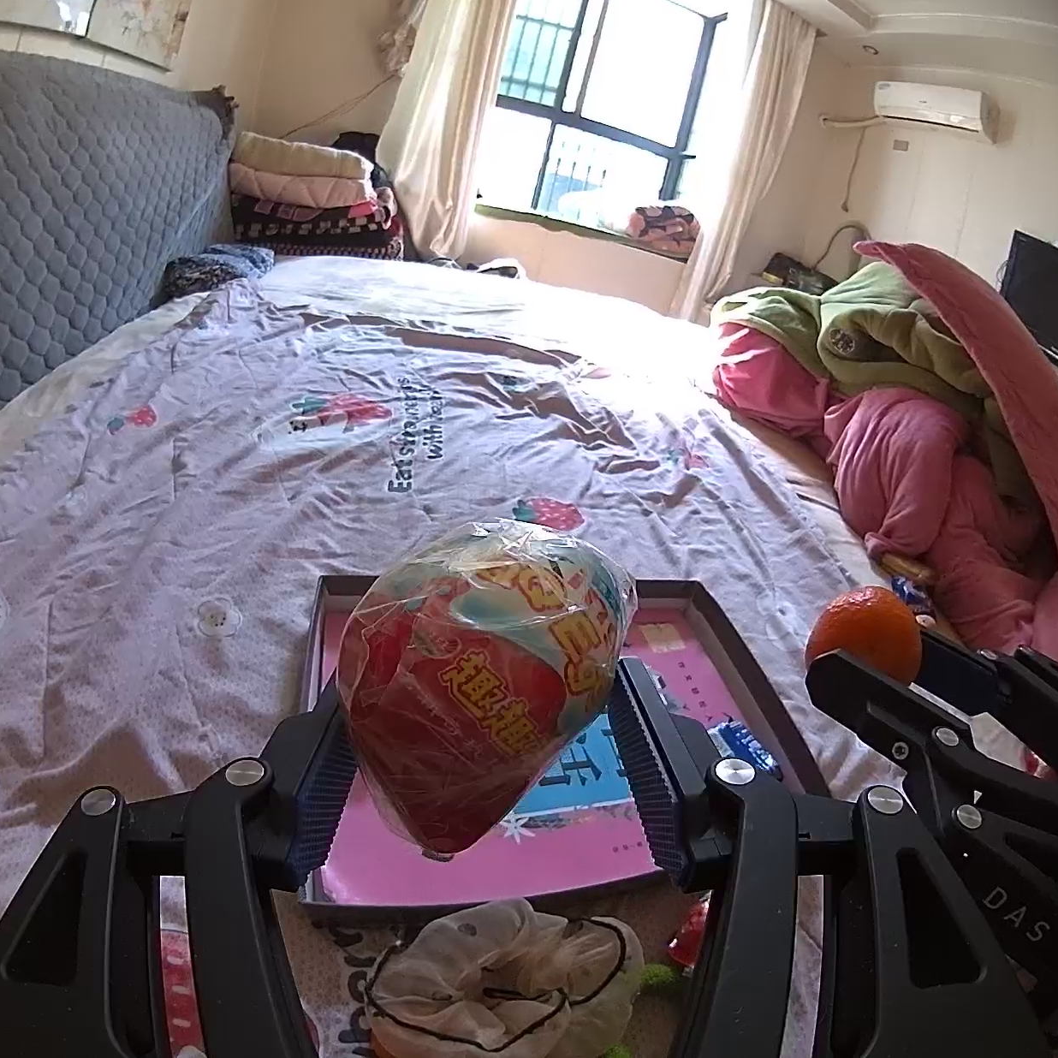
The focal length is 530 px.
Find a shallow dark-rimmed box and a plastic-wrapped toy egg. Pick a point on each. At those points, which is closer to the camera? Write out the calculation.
Shallow dark-rimmed box: at (728, 630), depth ≈ 38.1 cm
Plastic-wrapped toy egg: at (478, 680), depth ≈ 8.4 cm
Comparison: 8.4 < 38.1
Answer: plastic-wrapped toy egg
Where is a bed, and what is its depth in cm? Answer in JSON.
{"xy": [163, 477], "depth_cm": 42.2}
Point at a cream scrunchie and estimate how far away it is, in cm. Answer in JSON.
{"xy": [496, 972], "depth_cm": 16.2}
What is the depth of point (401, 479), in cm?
51.1
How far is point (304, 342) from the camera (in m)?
0.741
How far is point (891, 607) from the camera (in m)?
0.124
